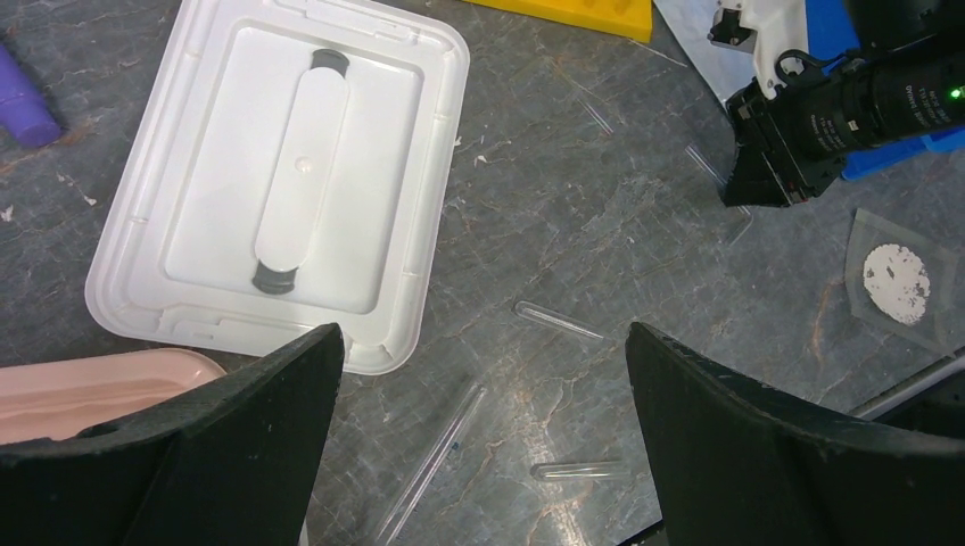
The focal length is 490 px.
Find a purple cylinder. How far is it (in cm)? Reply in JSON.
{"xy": [29, 122], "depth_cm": 32.0}
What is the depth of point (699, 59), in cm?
48.9
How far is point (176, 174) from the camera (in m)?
0.352
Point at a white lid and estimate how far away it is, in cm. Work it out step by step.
Location: (286, 173)
Edges: (133, 147), (441, 204)
Size in pixels = sqrt((441 - 133)^2 + (204 - 147)^2) = 313 px
Actual size ≈ 22.2 cm
Distance from the camera = focal length * actual size / size in pixels = 490 * 22.2 / 313 = 34.8 cm
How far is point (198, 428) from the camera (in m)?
0.076
